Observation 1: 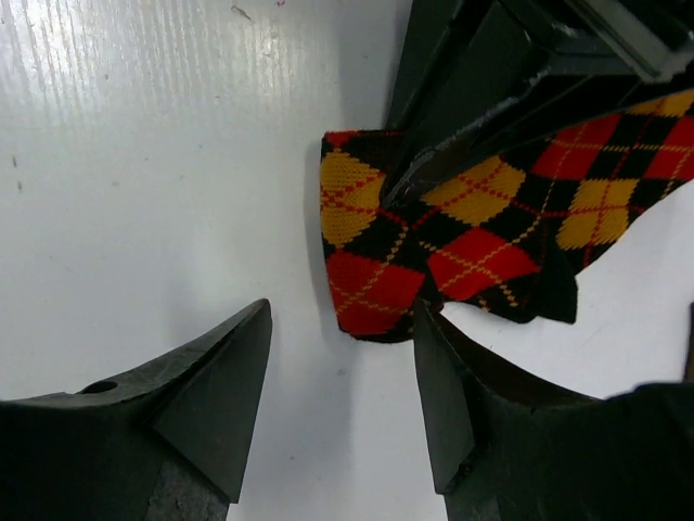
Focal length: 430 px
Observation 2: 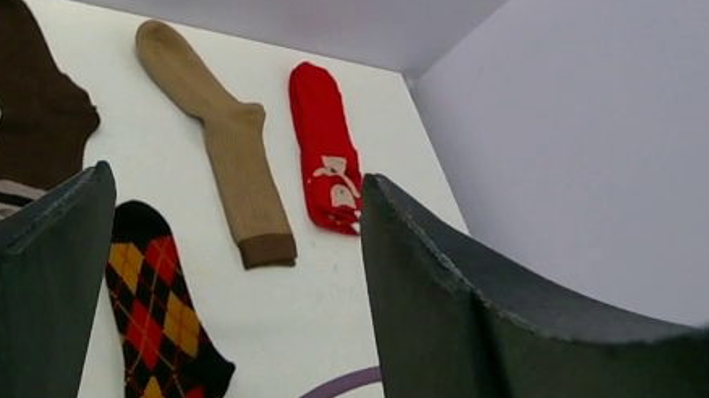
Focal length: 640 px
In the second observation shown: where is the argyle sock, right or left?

left

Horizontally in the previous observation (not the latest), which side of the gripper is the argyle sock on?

right

